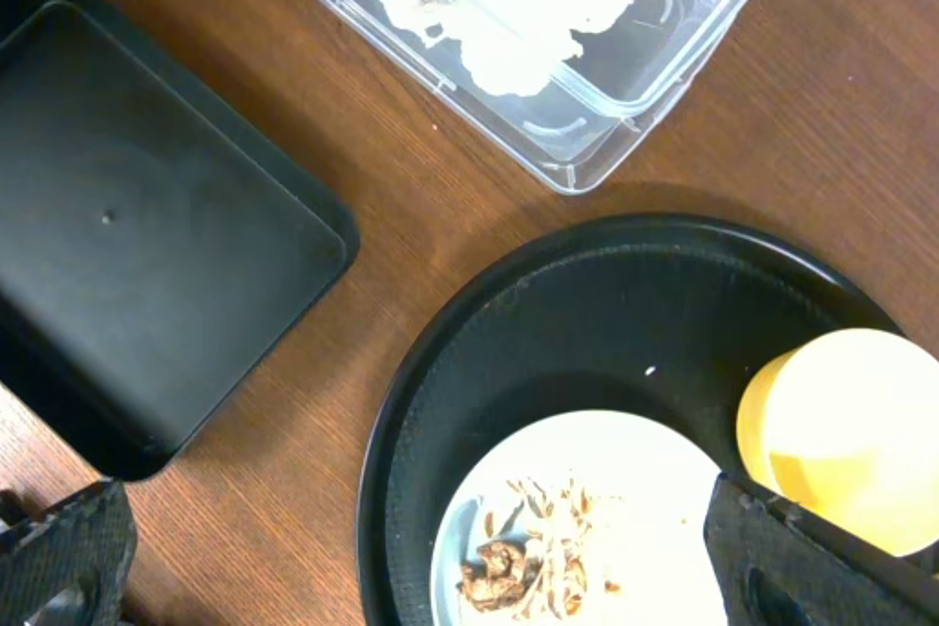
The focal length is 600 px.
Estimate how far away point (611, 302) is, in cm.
36.4
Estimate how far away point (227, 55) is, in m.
0.37
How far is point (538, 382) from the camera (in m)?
0.36
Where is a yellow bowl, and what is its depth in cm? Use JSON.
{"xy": [855, 426], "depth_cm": 35.3}
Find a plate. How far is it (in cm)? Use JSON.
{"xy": [592, 446], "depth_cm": 34.4}
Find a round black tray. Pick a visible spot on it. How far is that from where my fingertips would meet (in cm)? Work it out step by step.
Where the fingertips would meet: at (419, 508), depth ≈ 9.5 cm
Round black tray: at (633, 314), depth ≈ 36.5 cm
Forward = object depth - fingertip depth = 36.5 - 9.5 = 27.0 cm
Right of the fingertips ≈ 12.9 cm
Down from the fingertips ≈ -2.4 cm
Distance = sqrt(forward^2 + right^2 + down^2) = sqrt(27.0^2 + 12.9^2 + (-2.4)^2) = 30.0 cm
